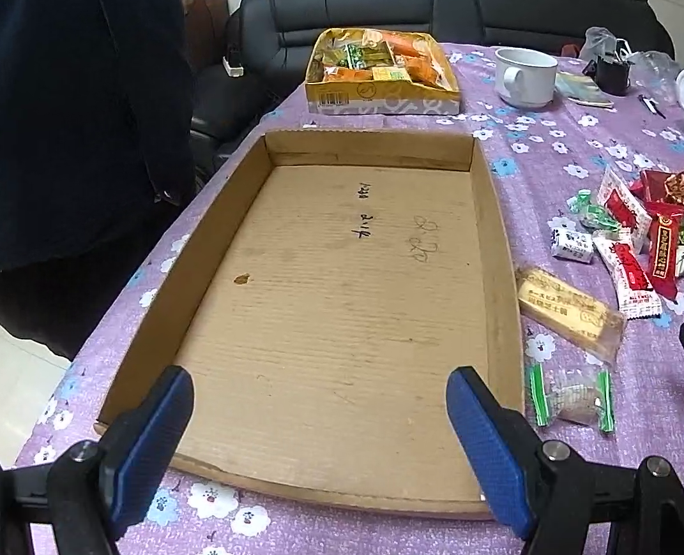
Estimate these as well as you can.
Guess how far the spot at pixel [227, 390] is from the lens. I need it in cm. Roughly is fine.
Approximately 21 centimetres.

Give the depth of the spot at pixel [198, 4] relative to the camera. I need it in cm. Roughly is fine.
Approximately 122 centimetres.

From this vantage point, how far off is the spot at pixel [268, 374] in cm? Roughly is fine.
Approximately 22 centimetres.

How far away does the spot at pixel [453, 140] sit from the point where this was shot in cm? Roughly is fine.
Approximately 33 centimetres.

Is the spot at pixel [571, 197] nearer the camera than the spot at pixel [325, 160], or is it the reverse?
The spot at pixel [571, 197].

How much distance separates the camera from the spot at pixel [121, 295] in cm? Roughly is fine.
Approximately 28 centimetres.

